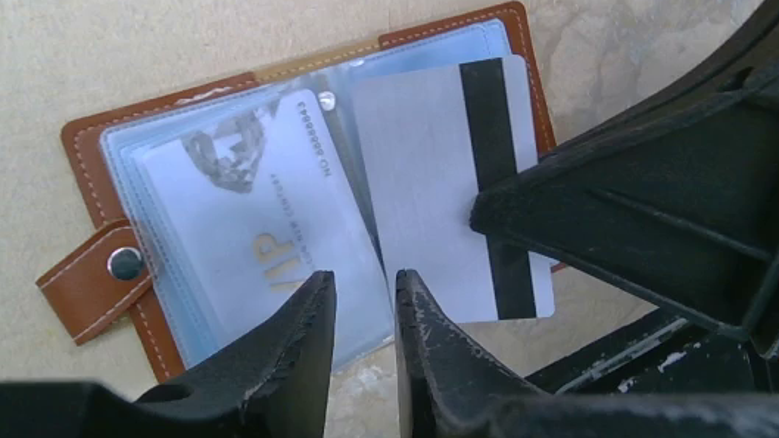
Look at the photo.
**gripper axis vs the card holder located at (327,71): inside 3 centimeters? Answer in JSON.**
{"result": true}

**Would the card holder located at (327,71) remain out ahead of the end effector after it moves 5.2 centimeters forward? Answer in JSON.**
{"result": true}

